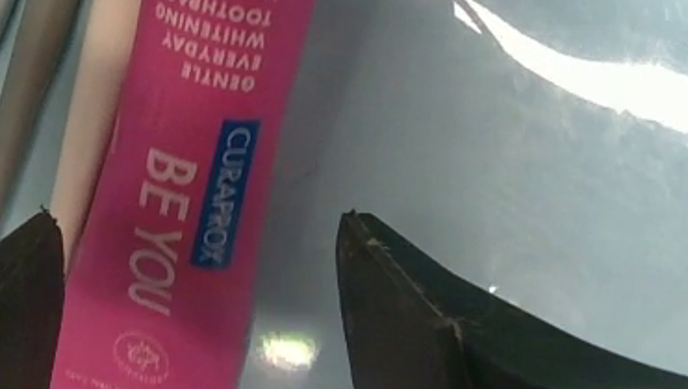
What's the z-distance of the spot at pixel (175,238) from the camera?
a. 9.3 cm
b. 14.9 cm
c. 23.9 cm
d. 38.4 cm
b
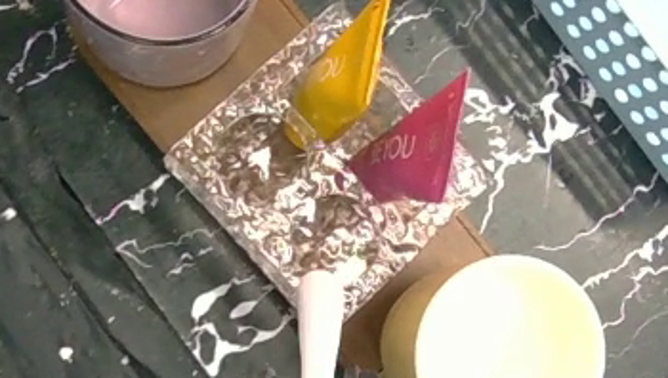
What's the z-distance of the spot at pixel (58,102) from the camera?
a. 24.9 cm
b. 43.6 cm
b
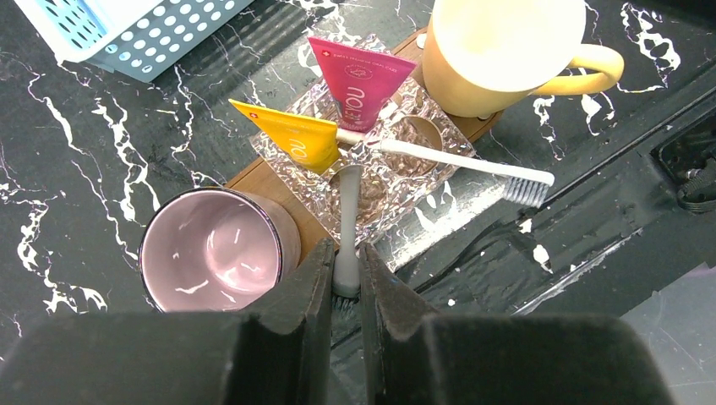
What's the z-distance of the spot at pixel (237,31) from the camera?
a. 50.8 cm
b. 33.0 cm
b
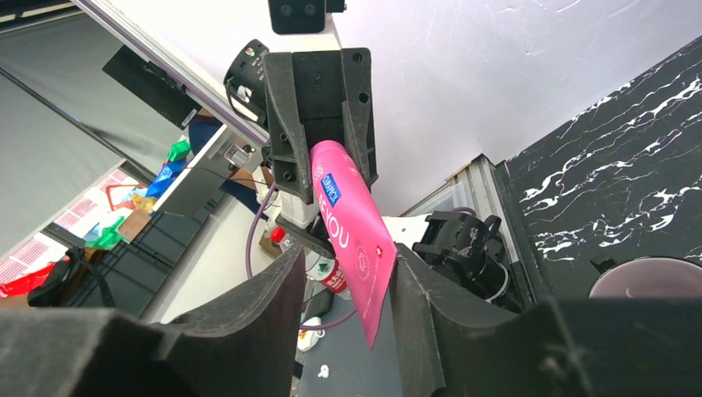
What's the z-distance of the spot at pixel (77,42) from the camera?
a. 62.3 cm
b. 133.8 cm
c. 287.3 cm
c
